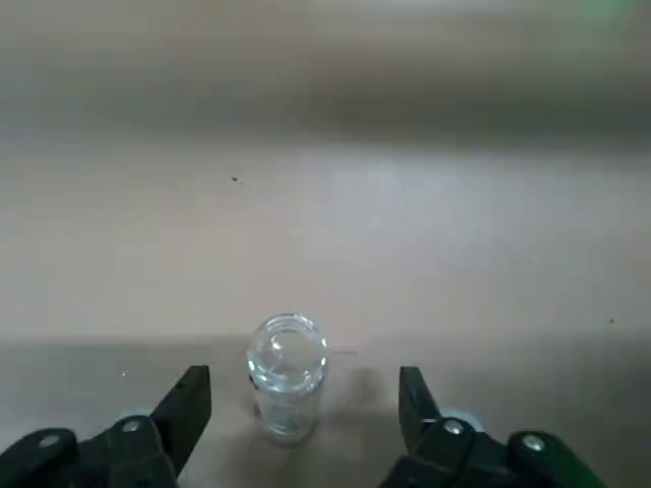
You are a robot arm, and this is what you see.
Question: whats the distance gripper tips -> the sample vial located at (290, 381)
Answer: I estimate 2.4 cm.

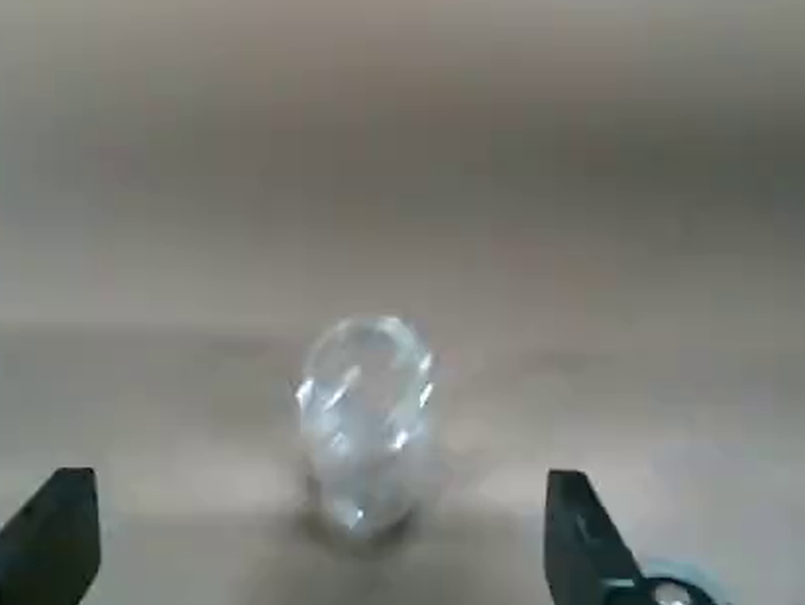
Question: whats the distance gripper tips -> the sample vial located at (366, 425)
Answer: I estimate 4.9 cm.

